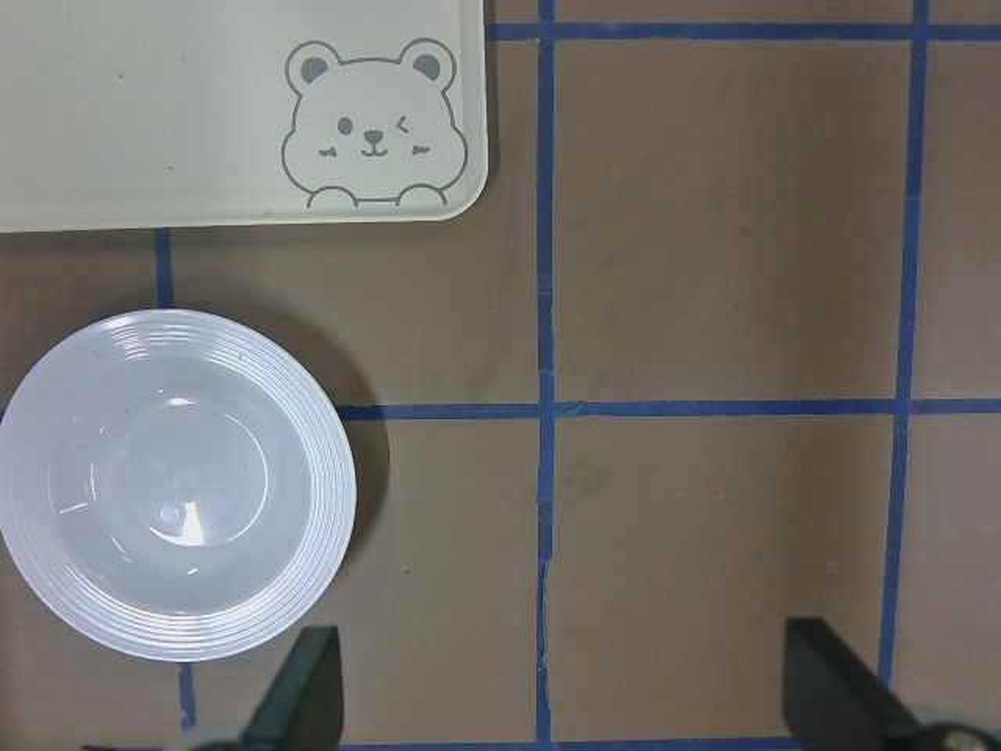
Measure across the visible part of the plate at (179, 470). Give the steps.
Actual size ≈ 22.4 cm
Opposite edges: (177, 310), (177, 659)
Size in pixels = 659 - 310 = 349 px
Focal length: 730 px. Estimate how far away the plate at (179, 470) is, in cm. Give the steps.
Depth = focal length * actual size / size in pixels = 730 * 22.4 / 349 = 46.9 cm
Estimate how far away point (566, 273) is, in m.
0.468
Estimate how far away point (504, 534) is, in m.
0.490
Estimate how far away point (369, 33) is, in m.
0.444
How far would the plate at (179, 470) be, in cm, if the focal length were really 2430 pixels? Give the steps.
Depth = focal length * actual size / size in pixels = 2430 * 22.4 / 349 = 156.0 cm
